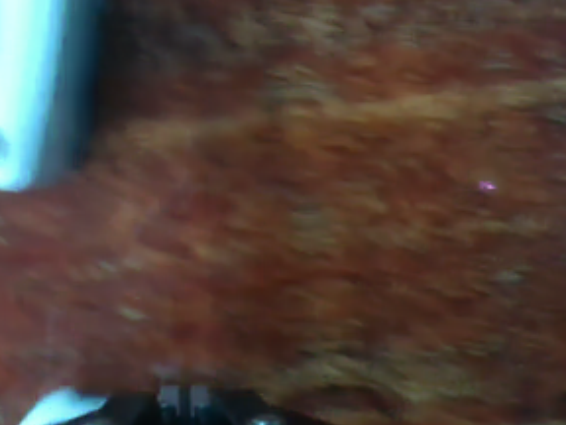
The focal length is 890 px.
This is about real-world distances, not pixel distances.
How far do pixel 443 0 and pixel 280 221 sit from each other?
0.08m

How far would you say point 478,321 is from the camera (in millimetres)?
271

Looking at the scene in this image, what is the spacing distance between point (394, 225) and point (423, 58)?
50mm

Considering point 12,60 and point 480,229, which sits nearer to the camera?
point 12,60

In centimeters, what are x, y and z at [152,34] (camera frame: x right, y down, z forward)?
(-3.9, -5.3, 25.8)

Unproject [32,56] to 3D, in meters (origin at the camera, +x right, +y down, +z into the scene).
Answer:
(-0.053, -0.033, 0.184)

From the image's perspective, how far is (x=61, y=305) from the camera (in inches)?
10.27

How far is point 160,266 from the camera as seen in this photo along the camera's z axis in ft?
0.86

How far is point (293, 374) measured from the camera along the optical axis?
0.27 m

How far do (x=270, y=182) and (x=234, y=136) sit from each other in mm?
17

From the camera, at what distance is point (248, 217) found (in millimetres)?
264

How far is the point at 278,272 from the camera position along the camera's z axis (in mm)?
265

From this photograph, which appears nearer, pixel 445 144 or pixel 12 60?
pixel 12 60

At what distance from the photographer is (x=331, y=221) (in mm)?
265

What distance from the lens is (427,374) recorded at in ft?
0.89

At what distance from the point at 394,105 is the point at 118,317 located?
103 millimetres

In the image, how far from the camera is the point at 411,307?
269 millimetres

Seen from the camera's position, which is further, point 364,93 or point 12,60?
point 364,93

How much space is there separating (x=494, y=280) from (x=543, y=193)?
29mm

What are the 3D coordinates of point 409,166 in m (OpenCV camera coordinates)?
(0.037, -0.014, 0.266)

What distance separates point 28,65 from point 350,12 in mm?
111
